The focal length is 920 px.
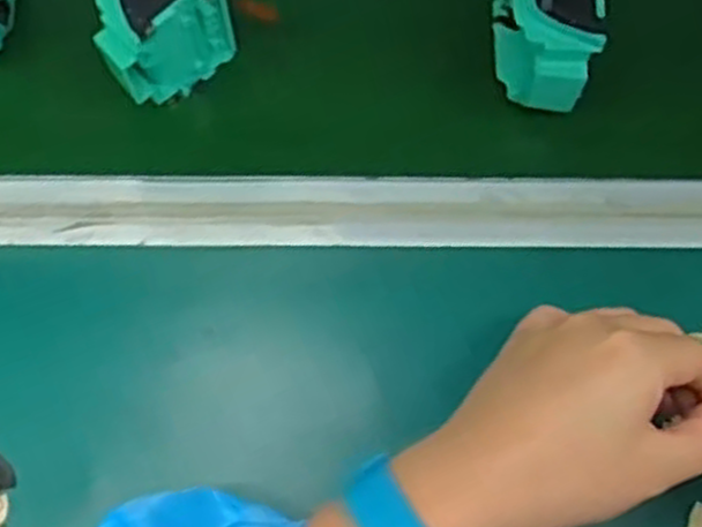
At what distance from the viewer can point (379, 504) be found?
0.339 metres

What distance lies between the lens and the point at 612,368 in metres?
0.338

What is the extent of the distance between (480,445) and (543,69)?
0.209 metres

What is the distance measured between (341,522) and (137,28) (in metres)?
0.248

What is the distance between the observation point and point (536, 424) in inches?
13.25

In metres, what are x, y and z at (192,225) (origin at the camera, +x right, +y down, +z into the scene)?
(-0.083, -0.019, 0.487)

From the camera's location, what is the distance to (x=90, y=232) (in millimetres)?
483

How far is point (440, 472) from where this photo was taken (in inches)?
13.23

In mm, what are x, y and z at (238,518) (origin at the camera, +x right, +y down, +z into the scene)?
(-46, 104, 371)

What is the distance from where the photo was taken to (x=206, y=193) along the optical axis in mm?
491

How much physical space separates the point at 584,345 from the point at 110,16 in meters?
0.270

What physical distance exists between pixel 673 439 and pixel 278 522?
0.158 m

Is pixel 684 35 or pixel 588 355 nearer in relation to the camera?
pixel 588 355

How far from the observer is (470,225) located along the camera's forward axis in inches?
19.21

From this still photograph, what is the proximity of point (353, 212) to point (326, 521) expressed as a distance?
0.192m

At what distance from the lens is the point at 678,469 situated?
1.138 ft

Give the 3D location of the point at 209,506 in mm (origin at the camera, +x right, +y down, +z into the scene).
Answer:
(-58, 100, 373)

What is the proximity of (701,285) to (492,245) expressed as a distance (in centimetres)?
11.3

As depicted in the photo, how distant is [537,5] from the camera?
44.2cm
